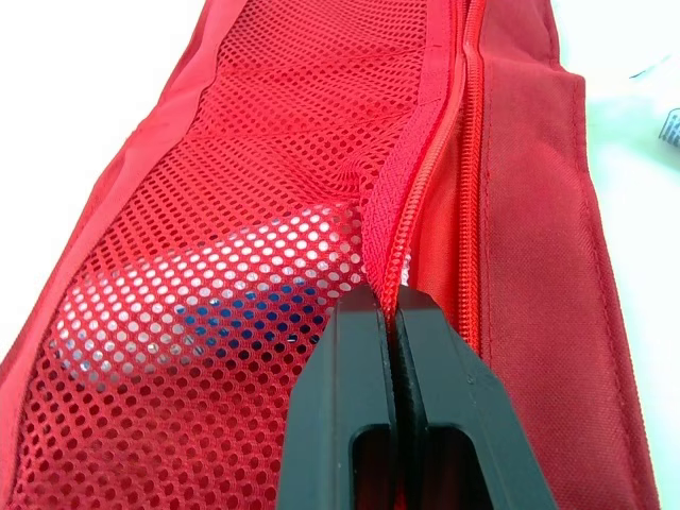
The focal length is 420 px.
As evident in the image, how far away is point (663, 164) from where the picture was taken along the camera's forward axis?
147mm

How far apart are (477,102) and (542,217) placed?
42 millimetres

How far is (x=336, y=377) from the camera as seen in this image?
64 mm

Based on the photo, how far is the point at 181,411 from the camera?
0.328ft

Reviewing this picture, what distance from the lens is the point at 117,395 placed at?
10.4 cm

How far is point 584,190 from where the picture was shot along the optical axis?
5.22 inches

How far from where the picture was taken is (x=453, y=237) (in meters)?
0.111

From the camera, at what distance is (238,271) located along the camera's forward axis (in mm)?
114

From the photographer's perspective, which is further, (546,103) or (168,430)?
(546,103)

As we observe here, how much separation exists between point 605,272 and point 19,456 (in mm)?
162

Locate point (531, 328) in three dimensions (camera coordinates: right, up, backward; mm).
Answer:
(49, -19, -106)

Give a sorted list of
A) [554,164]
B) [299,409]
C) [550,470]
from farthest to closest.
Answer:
[554,164], [550,470], [299,409]

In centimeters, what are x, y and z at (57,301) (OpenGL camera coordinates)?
(-8.6, -1.4, -12.5)

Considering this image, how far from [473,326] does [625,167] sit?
0.328 feet

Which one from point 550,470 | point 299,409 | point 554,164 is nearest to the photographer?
point 299,409

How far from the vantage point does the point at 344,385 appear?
62 millimetres

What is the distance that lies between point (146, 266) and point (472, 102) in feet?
0.371

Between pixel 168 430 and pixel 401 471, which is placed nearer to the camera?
pixel 401 471

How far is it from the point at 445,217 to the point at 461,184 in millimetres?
12

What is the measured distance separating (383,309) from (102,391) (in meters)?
0.078

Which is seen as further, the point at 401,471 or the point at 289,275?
the point at 289,275

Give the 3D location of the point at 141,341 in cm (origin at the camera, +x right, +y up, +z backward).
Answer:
(-5.2, -2.3, -10.9)

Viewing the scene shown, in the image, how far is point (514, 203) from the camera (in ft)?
0.401
